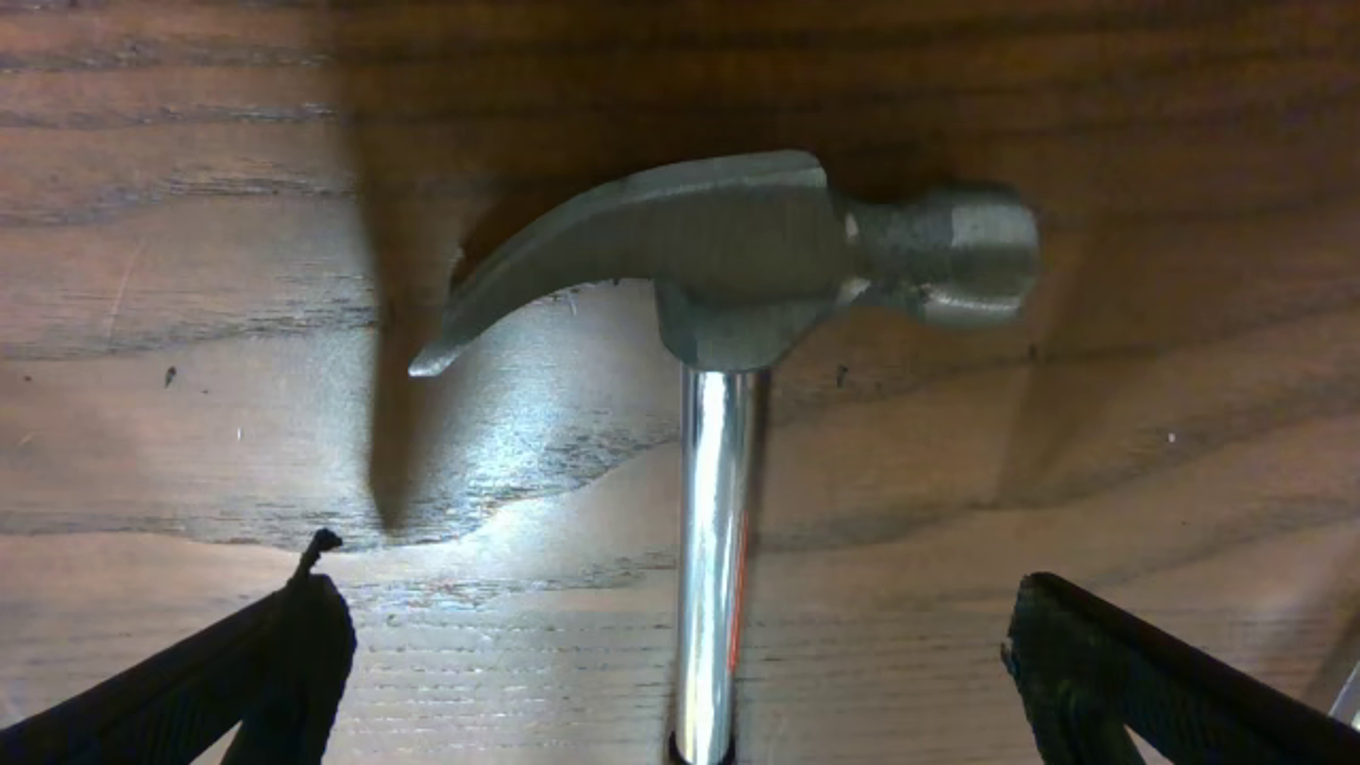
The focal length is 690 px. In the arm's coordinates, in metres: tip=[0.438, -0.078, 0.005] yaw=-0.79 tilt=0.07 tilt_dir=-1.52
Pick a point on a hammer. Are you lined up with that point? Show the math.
Hammer: pixel (761, 251)
Going straight down, the gripper lands at: (668, 552)
Offset right in the picture ≈ 0.010 m
Offset up in the picture ≈ 0.054 m
Picture right, in the arm's axes = (cos(yaw), sin(yaw)) = (cos(-0.79), sin(-0.79)) = (0.704, -0.710)
Picture up, in the arm's axes = (-sin(yaw), cos(yaw)) = (0.710, 0.704)
Move = offset right × picture right + offset up × picture up = 0.010 × (0.704, -0.710) + 0.054 × (0.710, 0.704) = (0.045, 0.031) m
Goal = tip + move = (0.438, -0.078) + (0.045, 0.031) = (0.483, -0.047) m
Length of the move = √(0.045² + 0.031²) = 0.055 m
Lined up (within 0.02 m)? 0.055 ≥ 0.02, so no
